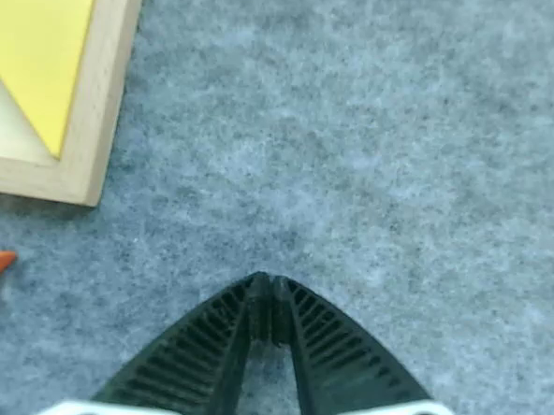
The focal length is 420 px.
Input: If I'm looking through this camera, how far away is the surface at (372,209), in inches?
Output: 4.8 in
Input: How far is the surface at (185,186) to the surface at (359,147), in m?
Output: 0.052 m
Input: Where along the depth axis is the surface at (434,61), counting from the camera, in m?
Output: 0.124 m
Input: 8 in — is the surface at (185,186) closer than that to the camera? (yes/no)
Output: yes
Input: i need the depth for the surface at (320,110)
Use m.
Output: 0.124 m
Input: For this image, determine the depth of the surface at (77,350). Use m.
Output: 0.120 m
